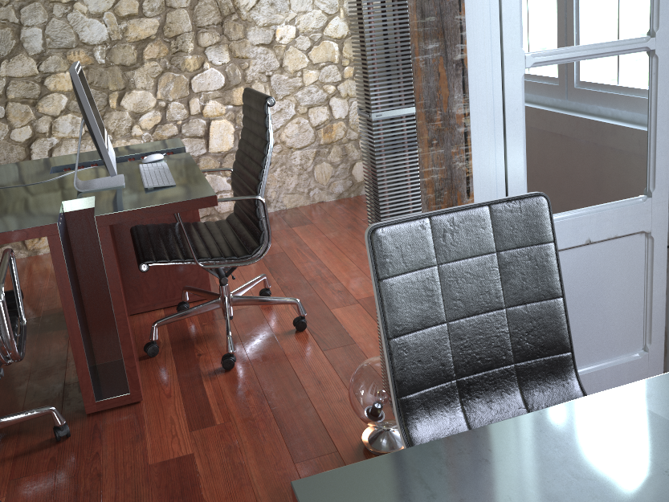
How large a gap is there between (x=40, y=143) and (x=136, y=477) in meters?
2.66

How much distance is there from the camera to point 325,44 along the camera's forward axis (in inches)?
181

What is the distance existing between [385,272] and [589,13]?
94cm

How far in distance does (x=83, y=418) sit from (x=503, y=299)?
1738mm

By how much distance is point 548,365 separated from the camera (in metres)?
1.58

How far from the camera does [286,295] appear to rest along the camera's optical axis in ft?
11.4

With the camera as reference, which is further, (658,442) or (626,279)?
(626,279)

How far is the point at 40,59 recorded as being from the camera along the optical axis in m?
4.10

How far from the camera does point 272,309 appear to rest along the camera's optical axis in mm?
3338

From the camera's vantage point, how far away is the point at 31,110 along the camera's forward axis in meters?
4.18

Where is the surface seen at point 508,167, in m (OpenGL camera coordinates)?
(0.46, 0.22, -1.86)

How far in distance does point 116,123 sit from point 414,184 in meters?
3.06

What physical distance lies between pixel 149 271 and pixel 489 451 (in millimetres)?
2509

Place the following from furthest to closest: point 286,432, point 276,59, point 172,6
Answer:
point 276,59
point 172,6
point 286,432

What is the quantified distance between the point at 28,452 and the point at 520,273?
1.81 metres

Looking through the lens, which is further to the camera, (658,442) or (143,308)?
(143,308)

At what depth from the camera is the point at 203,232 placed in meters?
3.07

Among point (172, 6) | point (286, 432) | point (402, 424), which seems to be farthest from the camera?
point (172, 6)

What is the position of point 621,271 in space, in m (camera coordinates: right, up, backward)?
(0.84, -0.06, -2.11)

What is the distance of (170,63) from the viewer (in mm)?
4330

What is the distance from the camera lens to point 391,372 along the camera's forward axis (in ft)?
4.86

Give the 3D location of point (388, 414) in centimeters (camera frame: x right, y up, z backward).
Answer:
(16, -48, -215)
